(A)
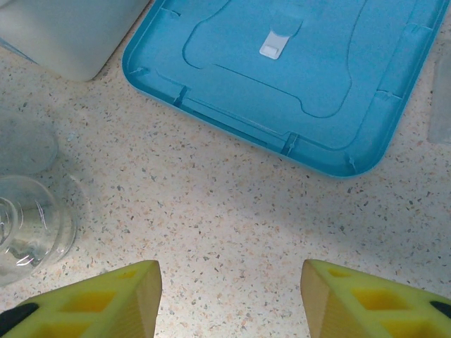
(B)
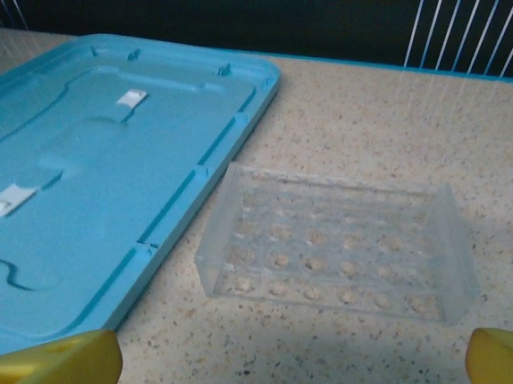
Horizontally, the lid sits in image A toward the right.
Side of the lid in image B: left.
